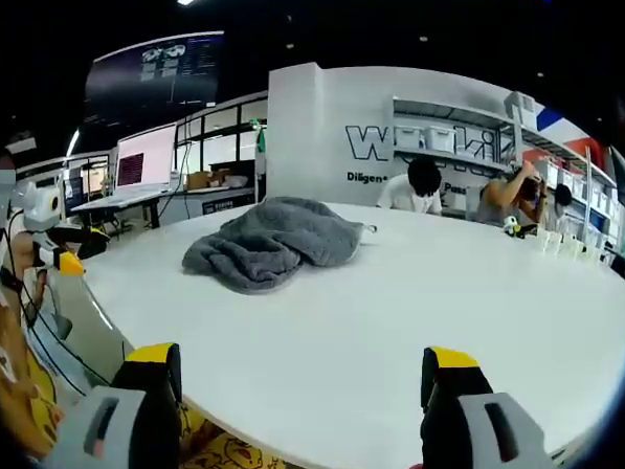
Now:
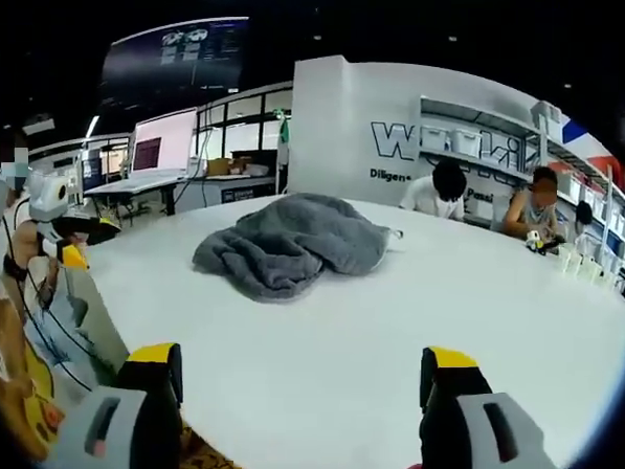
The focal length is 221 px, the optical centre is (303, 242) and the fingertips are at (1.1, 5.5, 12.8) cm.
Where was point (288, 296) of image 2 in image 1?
[270, 287]
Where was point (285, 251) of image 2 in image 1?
[265, 248]
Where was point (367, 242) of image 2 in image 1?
[341, 236]
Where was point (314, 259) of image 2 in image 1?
[292, 253]
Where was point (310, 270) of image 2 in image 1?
[289, 264]
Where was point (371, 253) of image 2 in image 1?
[344, 246]
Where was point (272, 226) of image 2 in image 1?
[252, 228]
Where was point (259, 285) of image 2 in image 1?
[243, 278]
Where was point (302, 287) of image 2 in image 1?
[283, 278]
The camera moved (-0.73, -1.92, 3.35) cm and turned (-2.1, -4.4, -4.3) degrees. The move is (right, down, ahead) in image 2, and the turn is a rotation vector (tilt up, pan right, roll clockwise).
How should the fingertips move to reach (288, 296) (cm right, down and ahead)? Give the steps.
In image 1: (270, 287)
Lens distortion: small
Corrected for the turn = (270, 287) rotated by (2.1, 4.4, 4.3) degrees = (284, 276)
Disparity in y = 276 − 296 = -20 px
Pixels from centre = 276 − 242 = 34 px
Depth = (focal length × move down − pixels from centre × move ahead) / disparity = (221 × (-1.92) − 34 × 3.35) / (-20) = (-424.32 − 113.9) / (-20) = -538.22 / (-20) = 26.9 cm
Right of the camera ≈ -1.8 cm
Down from the camera ≈ 6.8 cm
From the fingertips = (right, down, depth) − fingertips = (-1.8, 6.8, 26.9) − (1.1, 5.5, 12.8) = (-2.9, 1.3, 14.1) cm
Would the fingertips close on that exact spot? no
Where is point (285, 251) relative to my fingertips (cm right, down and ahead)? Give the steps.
In image 1: (265, 248)
Lens distortion: small
Corrected for the turn = (265, 248) rotated by (2.1, 4.4, 4.3) degrees = (282, 238)
Disparity in y = 238 − 251 = -13 px
Pixels from centre = 238 − 242 = -4 px
Depth = (focal length × move down − pixels from centre × move ahead) / disparity = (221 × (-1.92) − (-4) × 3.35) / (-13) = (-424.32 − (-13.4)) / (-13) = -410.92 / (-13) = 31.6 cm
Right of the camera = (x − centre x) × depth / focal length = (285 − 303) × 31.6 / 221 = -2.6 cm
Down from the camera = (y − centre y) × depth / focal length = (251 − 242) × 31.6 / 221 = 1.3 cm
From the fingertips = (right, down, depth) − fingertips = (-2.6, 1.3, 31.6) − (1.1, 5.5, 12.8) = (-3.7, -4.2, 18.8) cm
Would the fingertips close on that exact spot? no
